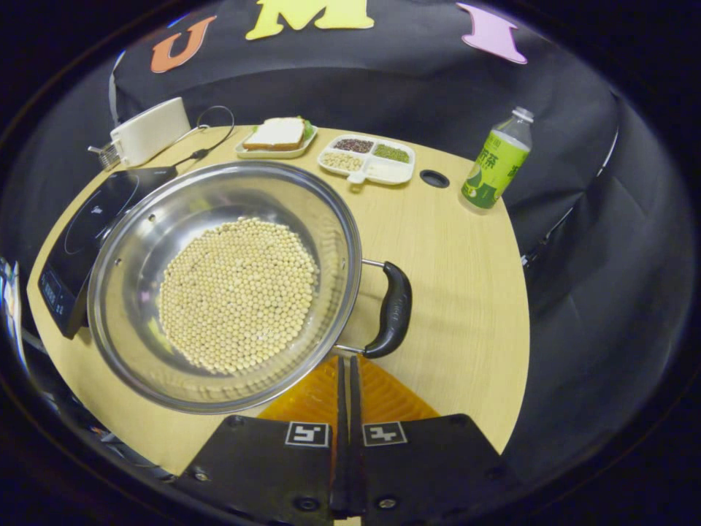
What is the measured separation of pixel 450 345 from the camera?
209 mm

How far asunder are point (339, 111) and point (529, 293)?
960 mm

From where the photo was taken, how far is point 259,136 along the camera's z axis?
0.376m

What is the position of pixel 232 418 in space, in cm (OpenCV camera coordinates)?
(-4.4, 6.6, 6.1)

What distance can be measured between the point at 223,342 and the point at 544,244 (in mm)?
1009

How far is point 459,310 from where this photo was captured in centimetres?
23.4

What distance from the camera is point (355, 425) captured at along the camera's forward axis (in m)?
0.069

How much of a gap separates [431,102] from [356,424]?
69.9cm

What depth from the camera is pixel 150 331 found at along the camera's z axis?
0.165m

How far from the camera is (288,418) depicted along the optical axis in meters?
0.073

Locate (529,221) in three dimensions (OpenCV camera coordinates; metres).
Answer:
(0.613, -0.164, 0.624)

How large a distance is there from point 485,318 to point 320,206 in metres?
0.222

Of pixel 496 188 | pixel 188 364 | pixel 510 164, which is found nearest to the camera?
pixel 188 364

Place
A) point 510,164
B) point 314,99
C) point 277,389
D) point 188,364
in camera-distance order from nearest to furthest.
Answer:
point 277,389 → point 188,364 → point 510,164 → point 314,99

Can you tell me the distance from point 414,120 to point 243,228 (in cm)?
55.8

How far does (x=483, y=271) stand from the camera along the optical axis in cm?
26.7

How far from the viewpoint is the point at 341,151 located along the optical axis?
1.266 ft

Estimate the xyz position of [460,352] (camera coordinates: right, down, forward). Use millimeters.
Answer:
(113, 102, 205)

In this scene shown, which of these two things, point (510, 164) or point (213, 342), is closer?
point (213, 342)

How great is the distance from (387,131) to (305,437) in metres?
0.707

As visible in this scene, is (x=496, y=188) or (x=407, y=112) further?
(x=407, y=112)

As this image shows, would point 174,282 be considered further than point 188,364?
Yes

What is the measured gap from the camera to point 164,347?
0.527ft
